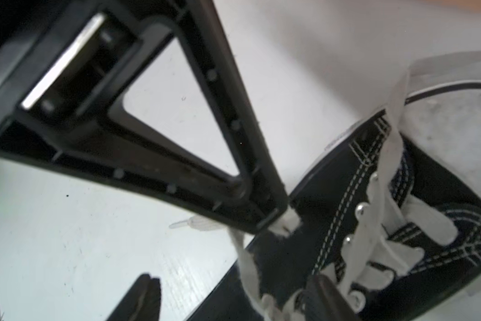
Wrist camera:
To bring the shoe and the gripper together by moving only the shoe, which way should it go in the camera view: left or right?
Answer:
left
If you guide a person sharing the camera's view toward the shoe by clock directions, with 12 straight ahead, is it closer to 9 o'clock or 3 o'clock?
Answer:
3 o'clock
